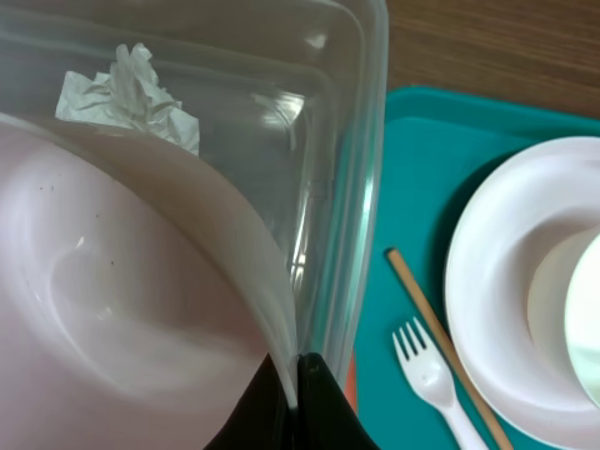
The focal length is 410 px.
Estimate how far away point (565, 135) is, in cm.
26.0
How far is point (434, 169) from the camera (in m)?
0.255
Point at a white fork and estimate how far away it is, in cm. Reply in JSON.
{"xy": [425, 369], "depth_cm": 24.0}
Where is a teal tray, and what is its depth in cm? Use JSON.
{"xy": [456, 133], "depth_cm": 25.9}
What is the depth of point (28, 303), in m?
0.124
